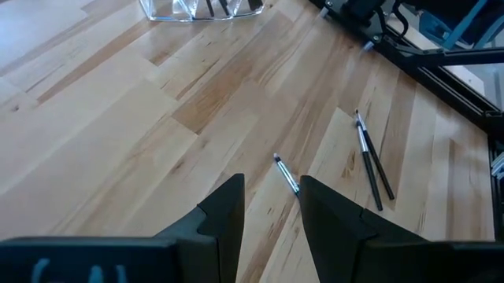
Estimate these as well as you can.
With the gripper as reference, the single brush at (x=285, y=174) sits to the right.
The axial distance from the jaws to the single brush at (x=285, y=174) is eighteen centimetres.
